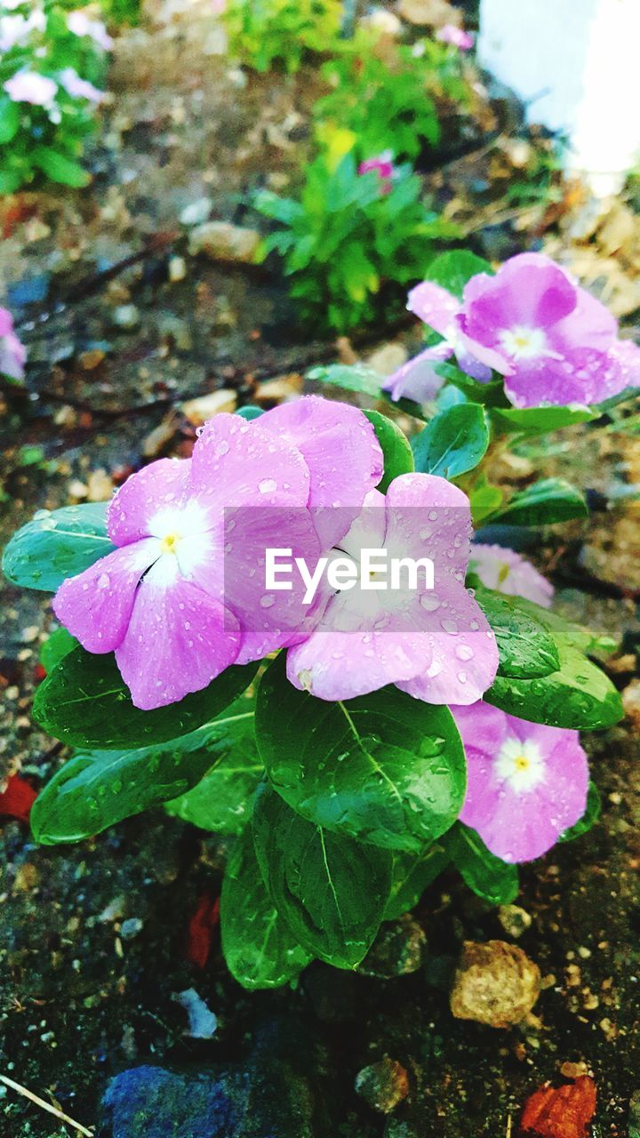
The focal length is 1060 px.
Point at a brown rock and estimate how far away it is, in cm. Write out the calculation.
Position in the image: (494, 983)
Endpoints: (451, 998), (539, 970)
Size in pixels = √((539 − 451)² + (998 − 970)²) = 92 px
True size ≈ 2.2 cm
Depth = focal length × true size ÷ size in pixels = 1060 × 2.2 ÷ 92 = 25.3 cm
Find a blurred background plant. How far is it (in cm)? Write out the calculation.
Position in the image: (352, 239)
Endpoints: (292, 296), (416, 175)
Size in pixels = √((416 − 292)² + (296 − 175)²) = 173 px
True size ≈ 7.3 cm
Depth = focal length × true size ÷ size in pixels = 1060 × 7.3 ÷ 173 = 44.7 cm
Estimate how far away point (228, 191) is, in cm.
53.5
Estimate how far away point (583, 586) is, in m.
0.341
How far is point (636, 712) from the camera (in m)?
0.302
